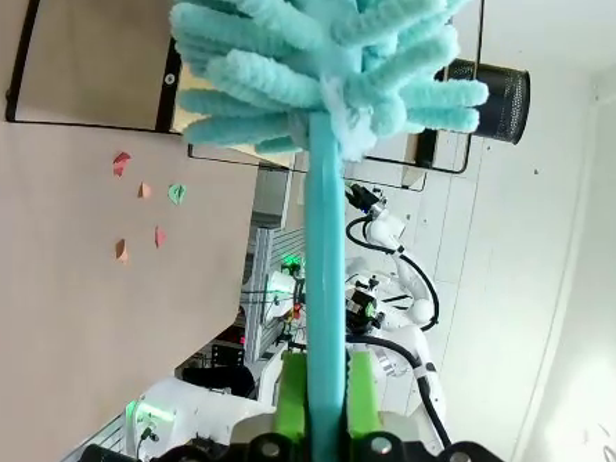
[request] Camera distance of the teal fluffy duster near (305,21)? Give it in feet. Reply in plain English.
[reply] The scene depth at the teal fluffy duster near (305,21) is 0.4 ft.
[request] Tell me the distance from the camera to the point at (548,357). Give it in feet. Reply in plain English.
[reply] In this image, the depth of the point at (548,357) is roughly 11.6 ft.
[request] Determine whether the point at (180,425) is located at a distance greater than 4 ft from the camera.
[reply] no
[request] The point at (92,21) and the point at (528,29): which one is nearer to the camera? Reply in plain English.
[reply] Measured from the camera, the closer of the point at (92,21) and the point at (528,29) is the point at (92,21).
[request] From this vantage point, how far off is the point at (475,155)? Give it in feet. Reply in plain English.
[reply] Looking through the camera, the point at (475,155) is about 11.7 ft away.
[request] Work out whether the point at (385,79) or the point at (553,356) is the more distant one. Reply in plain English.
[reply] As for the point at (385,79) and the point at (553,356), the farther away is the point at (553,356).
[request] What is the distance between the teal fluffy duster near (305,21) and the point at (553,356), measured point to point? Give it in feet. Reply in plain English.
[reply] The direct distance between the teal fluffy duster near (305,21) and the point at (553,356) works out to 13.1 ft.
